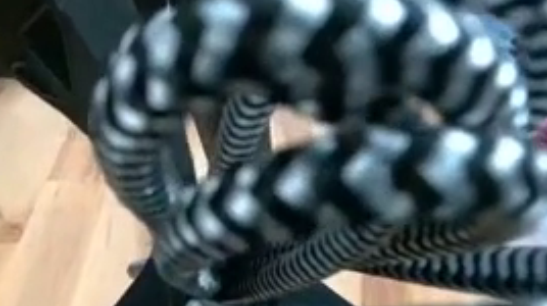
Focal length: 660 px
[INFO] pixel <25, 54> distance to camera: 5 in
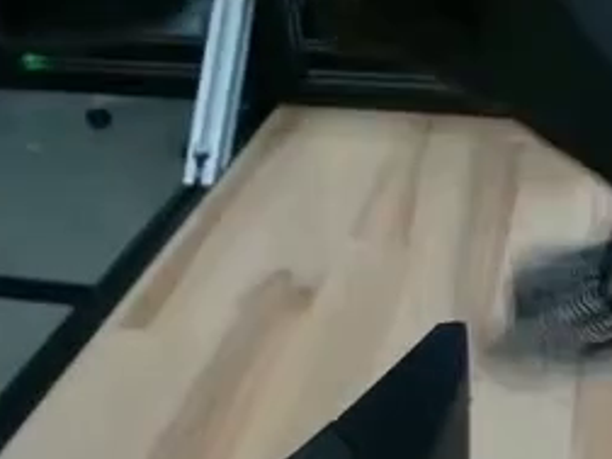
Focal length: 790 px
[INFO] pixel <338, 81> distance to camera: 23 in
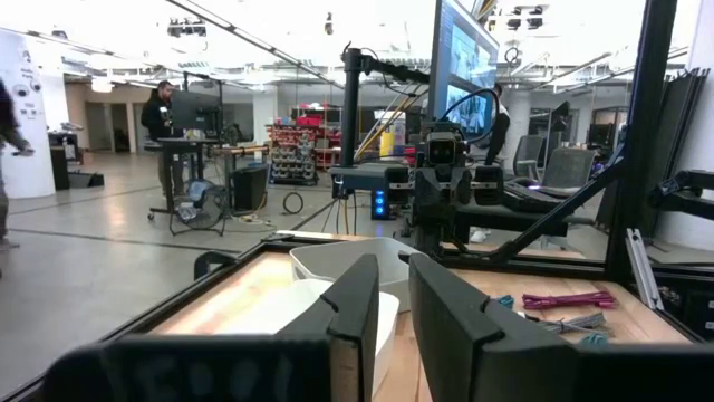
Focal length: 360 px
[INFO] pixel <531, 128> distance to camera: 175 in
